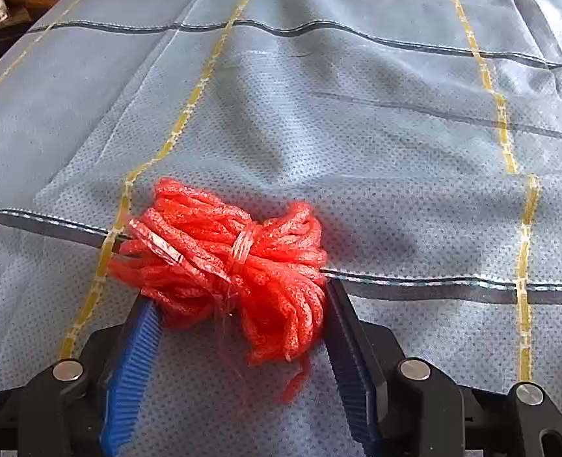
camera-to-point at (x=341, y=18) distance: 220 mm.
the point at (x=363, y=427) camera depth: 71 mm.
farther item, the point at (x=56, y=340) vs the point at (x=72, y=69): The point at (x=72, y=69).
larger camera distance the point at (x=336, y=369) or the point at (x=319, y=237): The point at (x=319, y=237).
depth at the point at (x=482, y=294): 125 mm.
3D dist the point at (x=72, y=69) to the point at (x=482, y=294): 254 mm.
